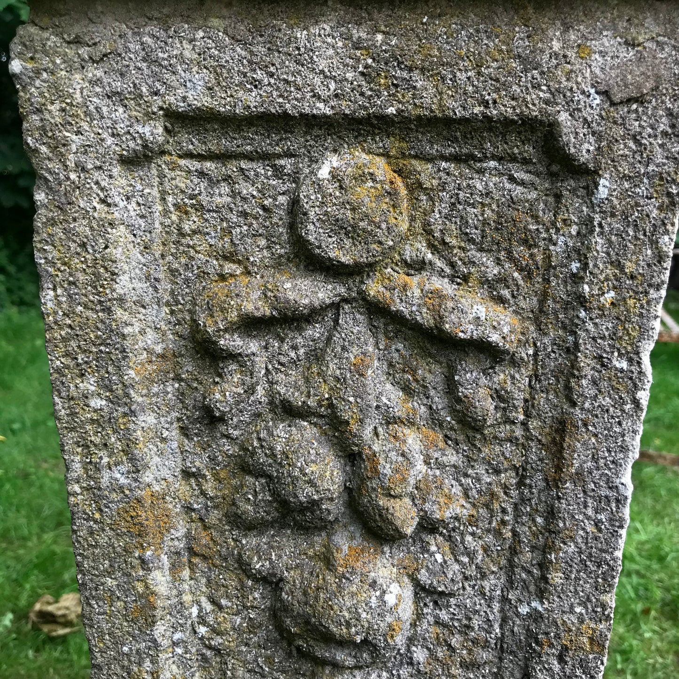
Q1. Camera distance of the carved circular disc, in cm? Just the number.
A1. 87.1

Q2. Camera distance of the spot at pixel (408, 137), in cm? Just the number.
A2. 87.2

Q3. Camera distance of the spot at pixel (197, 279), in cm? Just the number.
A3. 91.8

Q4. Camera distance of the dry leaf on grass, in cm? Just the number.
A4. 131.9

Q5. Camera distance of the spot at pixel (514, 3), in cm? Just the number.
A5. 82.7

